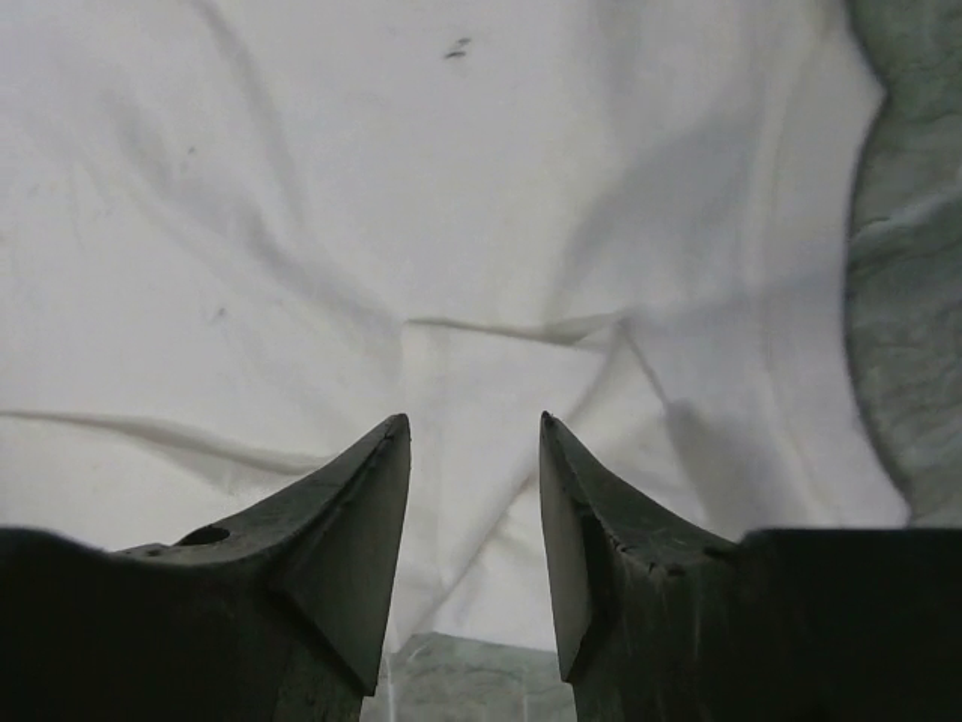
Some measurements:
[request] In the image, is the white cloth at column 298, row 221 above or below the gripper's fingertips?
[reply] above
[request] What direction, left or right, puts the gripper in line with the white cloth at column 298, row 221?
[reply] left
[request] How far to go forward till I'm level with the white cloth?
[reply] 12.4 cm
